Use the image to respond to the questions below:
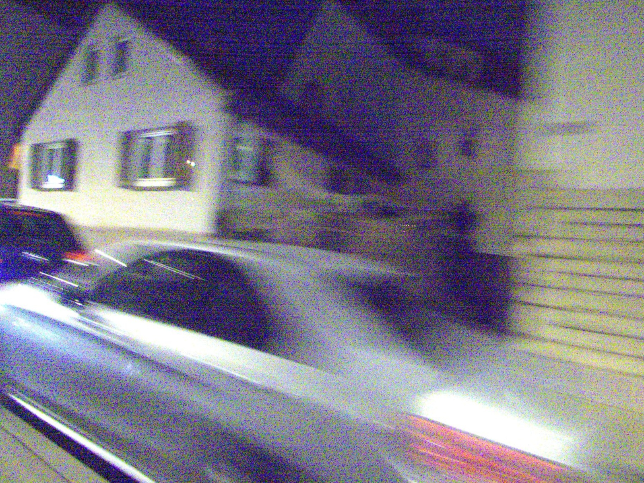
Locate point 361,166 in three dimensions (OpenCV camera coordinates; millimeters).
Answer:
(1222, -2246, 12310)

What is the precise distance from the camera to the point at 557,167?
474 centimetres

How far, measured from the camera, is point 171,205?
343 inches

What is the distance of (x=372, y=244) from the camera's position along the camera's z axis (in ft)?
20.8

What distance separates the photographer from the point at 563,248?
15.1ft

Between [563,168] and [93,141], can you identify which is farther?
[93,141]

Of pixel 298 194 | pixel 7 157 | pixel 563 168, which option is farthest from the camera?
pixel 7 157

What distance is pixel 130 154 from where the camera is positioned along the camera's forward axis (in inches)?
374

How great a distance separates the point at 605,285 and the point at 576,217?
80 cm

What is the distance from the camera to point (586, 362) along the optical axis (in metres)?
4.42

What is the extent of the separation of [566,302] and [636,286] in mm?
698

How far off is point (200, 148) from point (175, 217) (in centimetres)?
153

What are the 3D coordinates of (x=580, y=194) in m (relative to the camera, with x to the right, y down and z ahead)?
(3.04, -0.54, 4.57)

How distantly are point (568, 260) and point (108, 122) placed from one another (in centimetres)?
1047

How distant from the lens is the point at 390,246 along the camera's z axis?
7.01 m

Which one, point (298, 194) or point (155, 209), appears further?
point (298, 194)

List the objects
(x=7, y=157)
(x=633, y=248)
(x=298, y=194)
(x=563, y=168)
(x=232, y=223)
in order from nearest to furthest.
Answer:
(x=633, y=248), (x=563, y=168), (x=232, y=223), (x=298, y=194), (x=7, y=157)

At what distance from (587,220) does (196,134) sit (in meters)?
7.10

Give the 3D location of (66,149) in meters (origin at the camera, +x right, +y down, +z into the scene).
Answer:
(-6.85, -2.36, 11.03)

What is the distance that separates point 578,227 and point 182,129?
23.9 ft

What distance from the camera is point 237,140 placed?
8604 millimetres

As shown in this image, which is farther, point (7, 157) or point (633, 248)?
point (7, 157)

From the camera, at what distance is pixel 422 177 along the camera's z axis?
50.8ft
